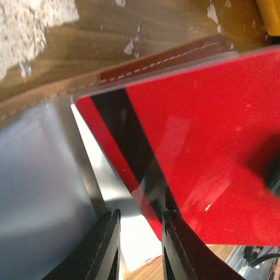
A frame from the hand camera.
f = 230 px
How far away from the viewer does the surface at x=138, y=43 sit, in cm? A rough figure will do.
9cm
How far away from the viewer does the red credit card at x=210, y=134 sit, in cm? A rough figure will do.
6cm
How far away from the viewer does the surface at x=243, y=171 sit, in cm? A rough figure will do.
7cm
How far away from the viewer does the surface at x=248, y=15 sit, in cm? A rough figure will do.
16cm
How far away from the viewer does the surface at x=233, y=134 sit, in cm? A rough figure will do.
6cm
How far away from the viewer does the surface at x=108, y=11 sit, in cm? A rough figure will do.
8cm
